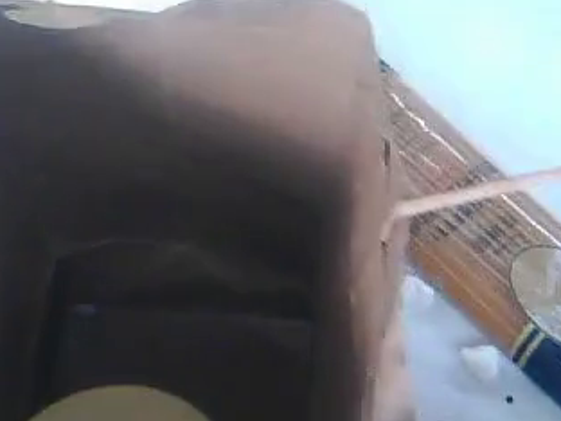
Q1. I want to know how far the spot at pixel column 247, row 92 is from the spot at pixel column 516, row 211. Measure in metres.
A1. 0.253 m.

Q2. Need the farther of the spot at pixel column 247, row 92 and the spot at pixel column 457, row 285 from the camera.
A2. The spot at pixel column 457, row 285.

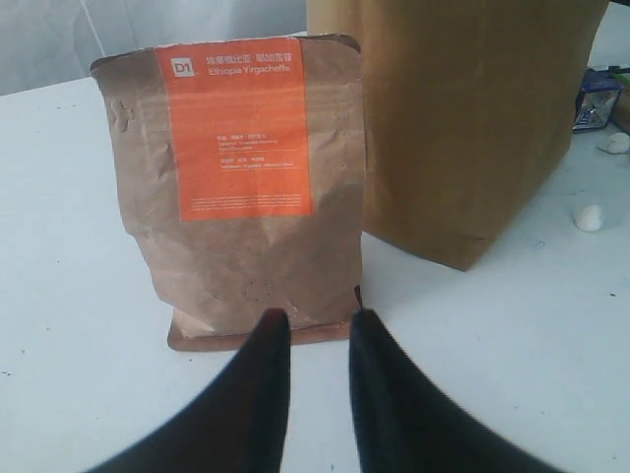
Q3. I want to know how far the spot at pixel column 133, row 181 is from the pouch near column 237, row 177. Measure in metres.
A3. 0.051 m.

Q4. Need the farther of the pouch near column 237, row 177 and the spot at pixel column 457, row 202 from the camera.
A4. The spot at pixel column 457, row 202.

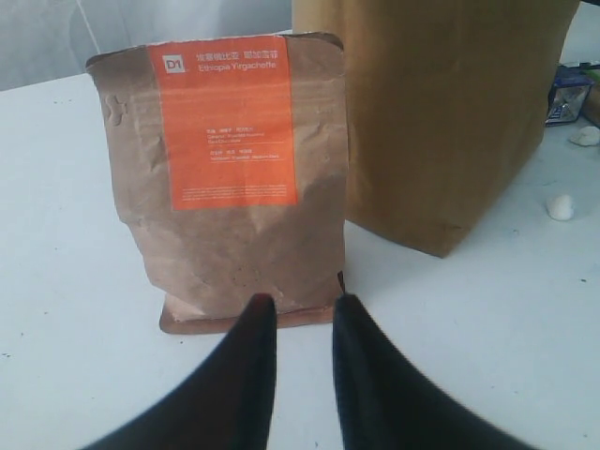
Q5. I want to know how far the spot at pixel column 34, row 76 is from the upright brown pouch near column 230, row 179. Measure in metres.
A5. 0.619 m.

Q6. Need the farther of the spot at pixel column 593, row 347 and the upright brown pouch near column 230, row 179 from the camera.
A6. The spot at pixel column 593, row 347.

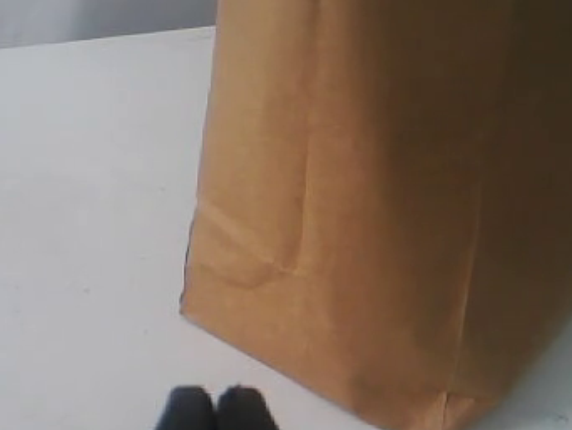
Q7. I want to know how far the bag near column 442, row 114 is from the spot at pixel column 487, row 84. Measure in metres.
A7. 0.016 m.

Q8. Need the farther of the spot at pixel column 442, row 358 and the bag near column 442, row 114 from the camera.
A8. The spot at pixel column 442, row 358.

